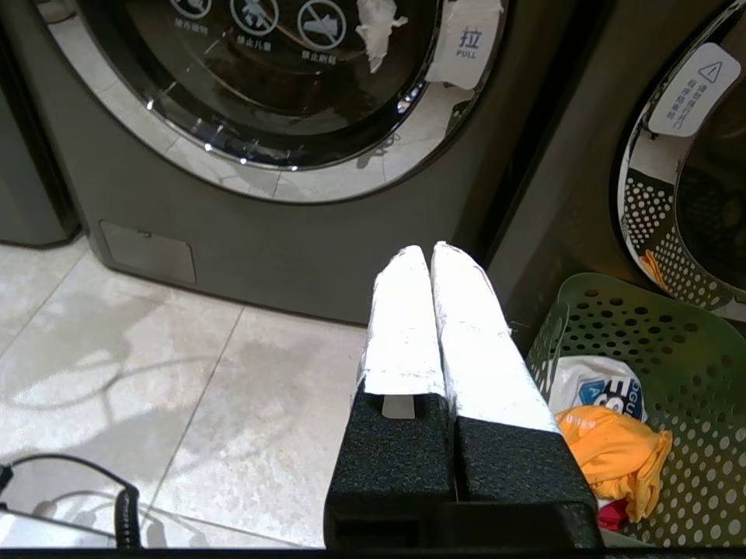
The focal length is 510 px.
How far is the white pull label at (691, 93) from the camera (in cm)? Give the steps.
Real size ≈ 5.5 cm
Opposite edges: (671, 78), (711, 108)
Size in pixels = √((711 - 671)² + (108 - 78)²) = 50 px
Depth = focal length × real size / size in pixels = 510 × 5.5 / 50 = 56.1 cm
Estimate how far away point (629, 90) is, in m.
0.555
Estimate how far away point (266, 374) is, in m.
0.888
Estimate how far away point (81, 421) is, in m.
0.780
